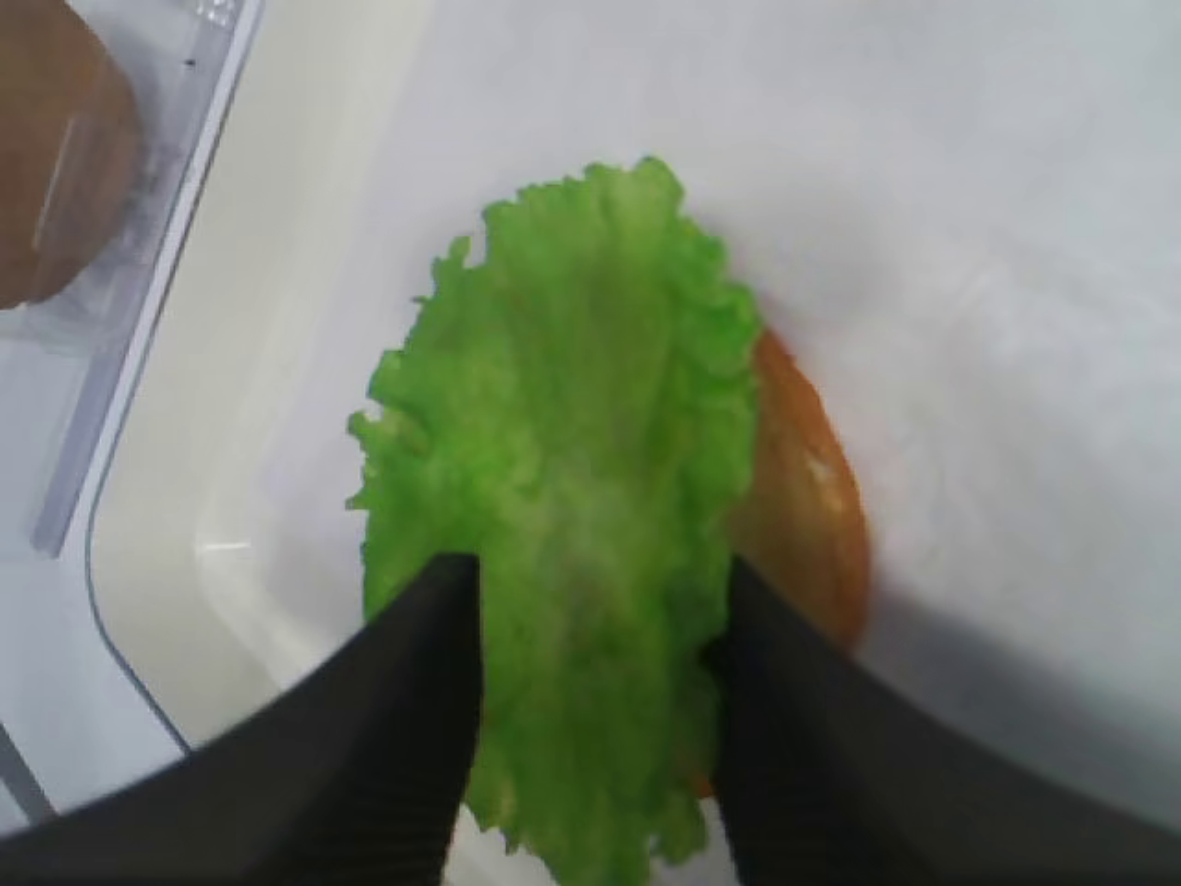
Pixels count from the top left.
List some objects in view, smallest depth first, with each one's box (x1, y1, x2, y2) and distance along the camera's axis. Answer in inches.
- brown round bun: [731, 330, 869, 650]; 5.4 in
- white tray: [92, 0, 1181, 827]; 5.5 in
- brown round bun: [0, 0, 140, 310]; 9.5 in
- clear plastic container: [0, 0, 258, 561]; 11.6 in

